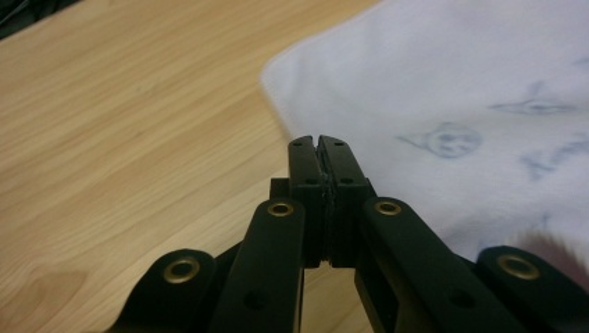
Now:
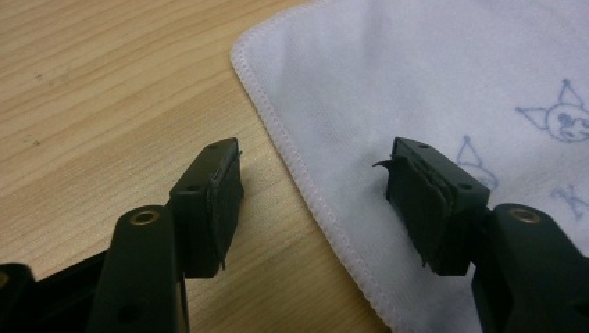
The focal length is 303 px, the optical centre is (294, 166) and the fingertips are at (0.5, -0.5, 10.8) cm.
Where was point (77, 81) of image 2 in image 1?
[163, 91]
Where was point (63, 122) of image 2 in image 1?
[155, 119]
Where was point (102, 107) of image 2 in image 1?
[180, 108]
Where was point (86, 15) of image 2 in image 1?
[167, 45]
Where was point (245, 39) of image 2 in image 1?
[269, 64]
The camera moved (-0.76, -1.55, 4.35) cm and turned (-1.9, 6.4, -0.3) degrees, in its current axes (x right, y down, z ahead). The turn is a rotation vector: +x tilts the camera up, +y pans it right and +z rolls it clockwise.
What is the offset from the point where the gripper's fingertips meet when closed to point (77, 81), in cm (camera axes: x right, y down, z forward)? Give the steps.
Match in image 1: (163, 91)
Lens distortion: small
Without the rotation = (163, 91) rotated by (1.9, -6.4, 0.3) degrees = (120, 75)
Parallax in x = 120 - 77 = 43 px
Pixels from centre = 120 - 294 = -174 px
Depth = (focal length * move right - pixels from centre * move ahead) / parallax = (303 * (-0.76) - (-174) * 4.35) / 43 = (-230.28 - (-756.9)) / 43 = 526.62 / 43 = 12.2 cm
Right of the camera ≈ -8.9 cm
Down from the camera ≈ -3.5 cm
Offset = (right, down, depth) - fingertips = (-8.9, -3.5, 12.2) - (0.5, -0.5, 10.8) = (-9.4, -3.0, 1.4) cm
Between the fingers? no
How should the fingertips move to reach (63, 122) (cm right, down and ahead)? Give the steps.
Match in image 1: (155, 119)
Lens distortion: small
Without the rotation = (155, 119) rotated by (1.9, -6.4, 0.3) degrees = (111, 105)
Parallax in x = 111 - 63 = 48 px
Pixels from centre = 111 - 294 = -183 px
Depth = (focal length * move right - pixels from centre * move ahead) / parallax = (303 * (-0.76) - (-183) * 4.35) / 48 = (-230.28 - (-796.05)) / 48 = 565.77 / 48 = 11.8 cm
Right of the camera = (x - centre x) * depth / focal length = (63 - 294) * 11.8 / 303 = -9.0 cm
Down from the camera = (y - centre y) * depth / focal length = (122 - 166) * 11.8 / 303 = -1.7 cm
Offset = (right, down, depth) - fingertips = (-9.0, -1.7, 11.8) - (0.5, -0.5, 10.8) = (-9.5, -1.2, 1.0) cm
Between the fingers? no
